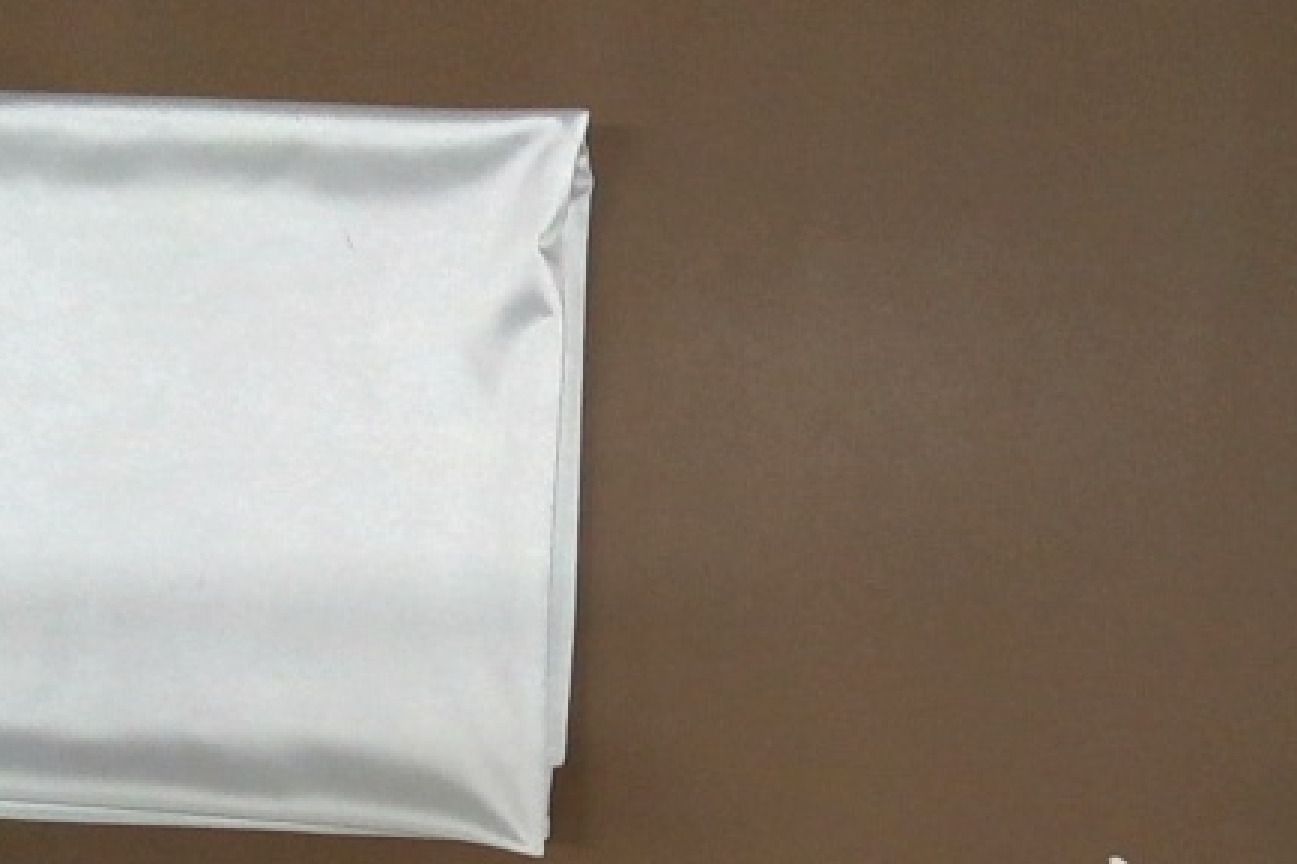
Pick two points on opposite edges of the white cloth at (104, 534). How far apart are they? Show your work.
Physical size: about 34.4 cm
Edges: (95, 818), (119, 101)
Size in pixels = sqrt((119 - 95)^2 + (818 - 101)^2) = 717 px
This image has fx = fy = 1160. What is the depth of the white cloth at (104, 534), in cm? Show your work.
Depth = focal length * physical size / size in pixels = 1160 * 34.4 / 717 = 55.7 cm
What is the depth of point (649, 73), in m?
0.536
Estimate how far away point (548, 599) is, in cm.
55.5
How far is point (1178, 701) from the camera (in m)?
0.558
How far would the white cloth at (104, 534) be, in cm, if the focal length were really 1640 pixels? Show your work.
Depth = focal length * physical size / size in pixels = 1640 * 34.4 / 717 = 78.7 cm
